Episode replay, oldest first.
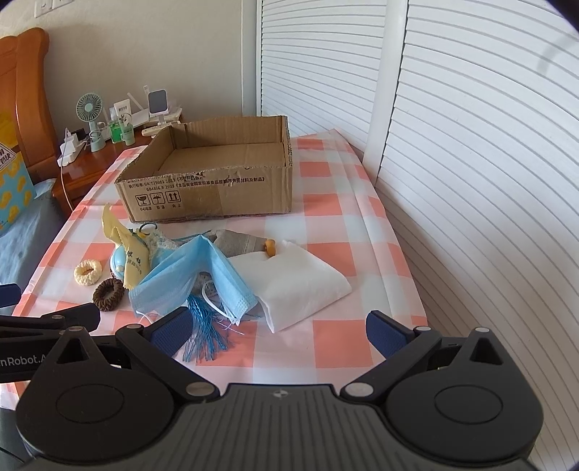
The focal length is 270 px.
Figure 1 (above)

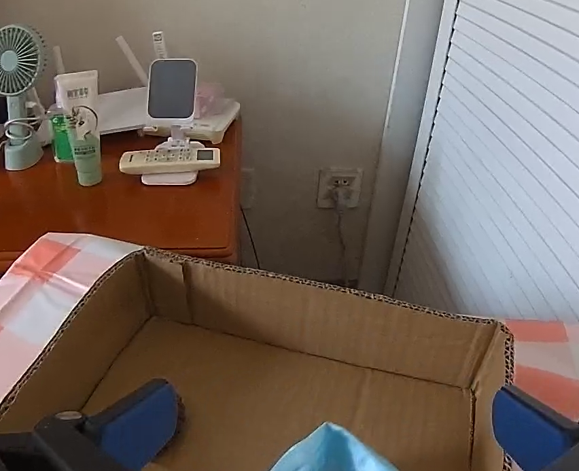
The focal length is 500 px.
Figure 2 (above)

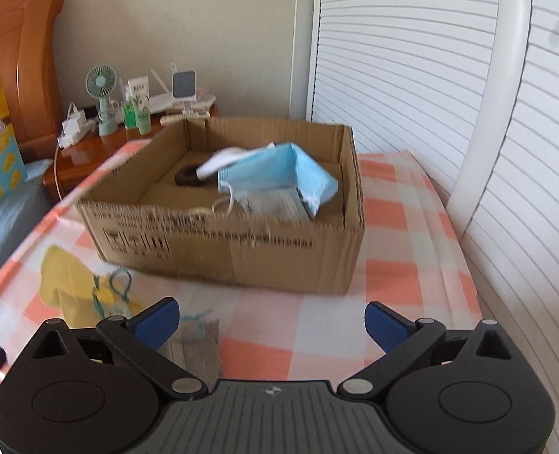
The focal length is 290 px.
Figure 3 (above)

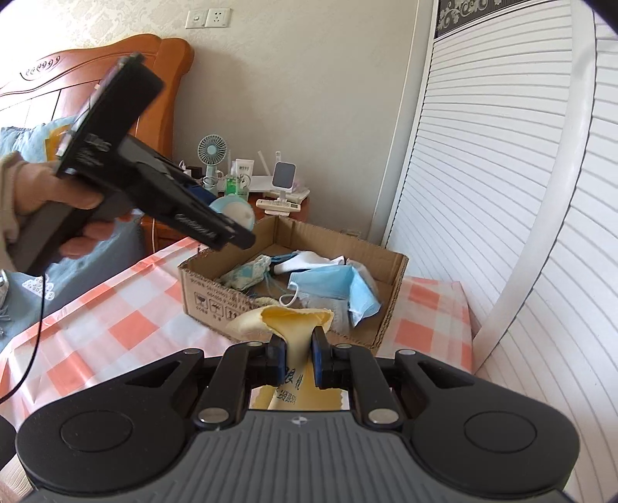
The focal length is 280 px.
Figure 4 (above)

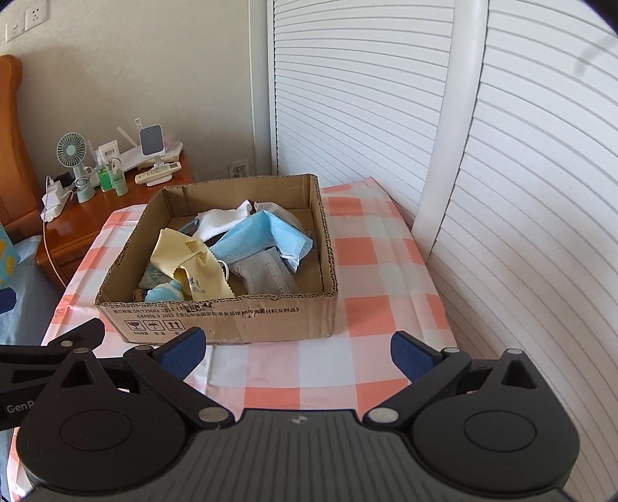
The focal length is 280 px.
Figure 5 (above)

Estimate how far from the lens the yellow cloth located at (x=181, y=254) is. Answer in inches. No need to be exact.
14 in

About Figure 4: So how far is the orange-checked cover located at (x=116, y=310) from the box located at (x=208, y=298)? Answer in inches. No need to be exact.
6 in

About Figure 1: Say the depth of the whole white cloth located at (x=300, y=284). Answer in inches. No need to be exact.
11 in

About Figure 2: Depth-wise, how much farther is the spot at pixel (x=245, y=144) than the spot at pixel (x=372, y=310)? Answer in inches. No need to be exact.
25 in

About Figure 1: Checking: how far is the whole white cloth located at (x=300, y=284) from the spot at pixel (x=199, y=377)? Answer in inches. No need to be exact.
8 in

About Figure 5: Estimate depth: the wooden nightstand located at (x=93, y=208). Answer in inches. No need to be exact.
25 in

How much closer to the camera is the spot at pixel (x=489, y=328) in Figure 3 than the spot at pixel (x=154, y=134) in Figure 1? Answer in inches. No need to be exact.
27 in

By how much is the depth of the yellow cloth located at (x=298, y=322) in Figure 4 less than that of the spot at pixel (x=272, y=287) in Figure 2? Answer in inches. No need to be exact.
7 in

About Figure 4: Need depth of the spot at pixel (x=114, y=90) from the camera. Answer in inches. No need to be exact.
4 in

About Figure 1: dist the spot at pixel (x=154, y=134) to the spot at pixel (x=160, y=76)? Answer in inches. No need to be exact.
13 in

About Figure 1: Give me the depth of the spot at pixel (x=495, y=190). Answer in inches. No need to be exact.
11 in

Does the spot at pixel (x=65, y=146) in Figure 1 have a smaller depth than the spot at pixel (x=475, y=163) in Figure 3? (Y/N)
N

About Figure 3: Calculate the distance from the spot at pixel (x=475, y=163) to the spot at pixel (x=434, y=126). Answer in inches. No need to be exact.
6 in

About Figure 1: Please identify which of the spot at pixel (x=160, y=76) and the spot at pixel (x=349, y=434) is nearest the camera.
the spot at pixel (x=349, y=434)

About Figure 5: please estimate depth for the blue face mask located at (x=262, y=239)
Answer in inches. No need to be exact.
15 in

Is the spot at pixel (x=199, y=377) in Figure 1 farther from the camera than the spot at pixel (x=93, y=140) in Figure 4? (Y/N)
N

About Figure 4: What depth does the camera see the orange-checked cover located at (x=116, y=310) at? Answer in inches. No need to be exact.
14 in

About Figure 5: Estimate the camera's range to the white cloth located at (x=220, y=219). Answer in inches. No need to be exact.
15 in

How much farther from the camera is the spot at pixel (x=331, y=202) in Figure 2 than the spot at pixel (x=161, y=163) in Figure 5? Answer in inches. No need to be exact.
12 in

